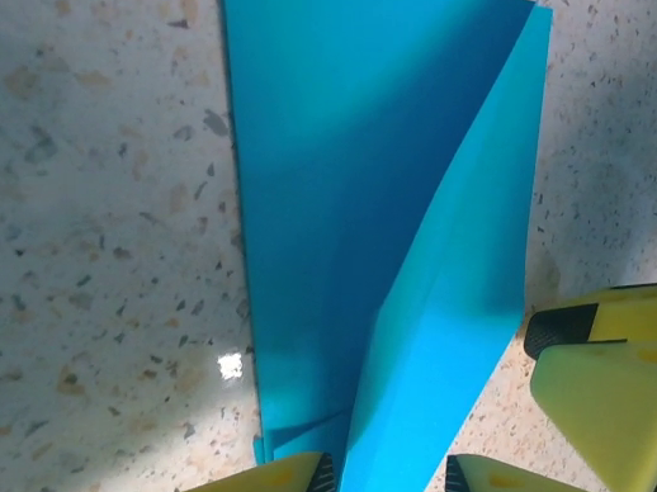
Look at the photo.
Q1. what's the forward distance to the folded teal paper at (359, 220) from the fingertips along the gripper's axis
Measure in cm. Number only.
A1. 4.2

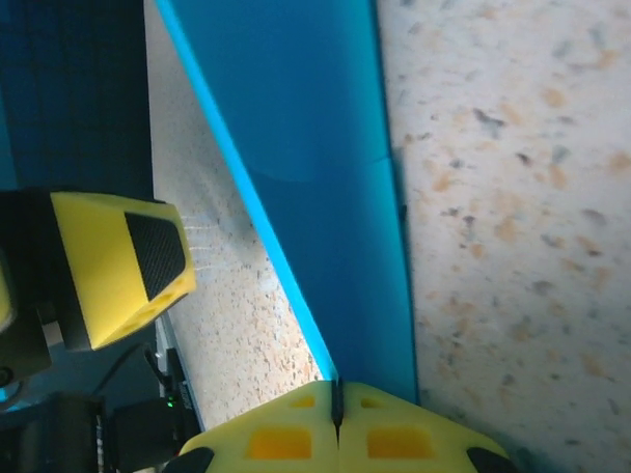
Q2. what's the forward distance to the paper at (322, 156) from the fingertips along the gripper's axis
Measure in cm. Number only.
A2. 2.1

